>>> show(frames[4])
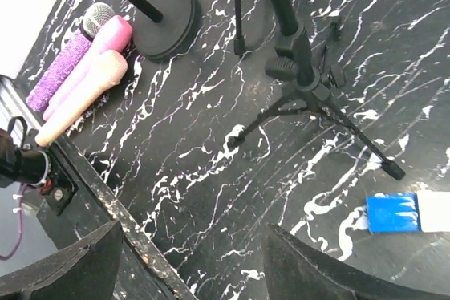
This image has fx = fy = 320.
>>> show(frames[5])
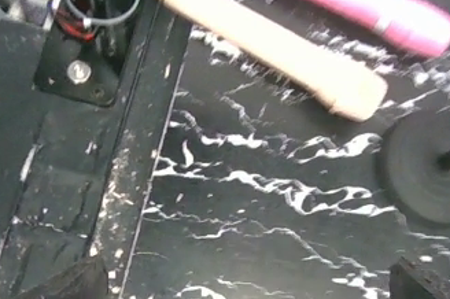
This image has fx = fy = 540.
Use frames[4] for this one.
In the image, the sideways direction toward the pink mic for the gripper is left.
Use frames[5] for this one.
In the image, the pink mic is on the right.
